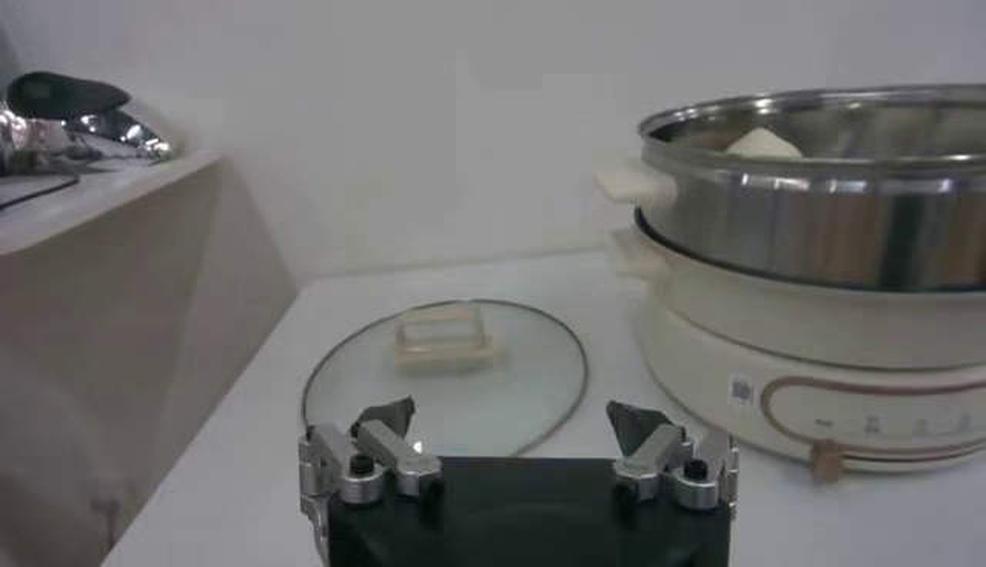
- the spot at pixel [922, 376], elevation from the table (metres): 0.089
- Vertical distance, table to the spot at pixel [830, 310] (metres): 0.132
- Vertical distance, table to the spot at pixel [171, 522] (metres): 0.000
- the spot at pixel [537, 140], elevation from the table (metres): 0.161
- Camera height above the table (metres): 0.302
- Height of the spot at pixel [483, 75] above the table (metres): 0.249
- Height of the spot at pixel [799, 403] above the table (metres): 0.060
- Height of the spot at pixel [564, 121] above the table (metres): 0.182
